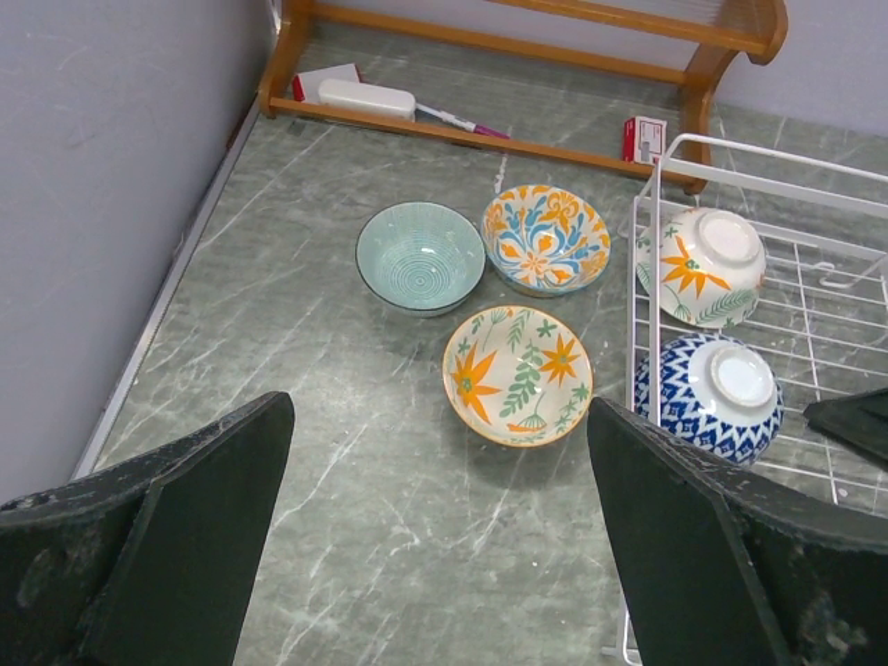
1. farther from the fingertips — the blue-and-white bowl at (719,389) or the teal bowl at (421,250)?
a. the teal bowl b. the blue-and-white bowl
a
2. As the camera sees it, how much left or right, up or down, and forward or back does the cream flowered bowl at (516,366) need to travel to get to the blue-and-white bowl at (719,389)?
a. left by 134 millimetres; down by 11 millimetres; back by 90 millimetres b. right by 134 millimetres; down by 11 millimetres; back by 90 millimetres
b
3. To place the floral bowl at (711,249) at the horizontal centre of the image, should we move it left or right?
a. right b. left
b
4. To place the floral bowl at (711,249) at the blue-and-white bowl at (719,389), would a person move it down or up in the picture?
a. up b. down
b
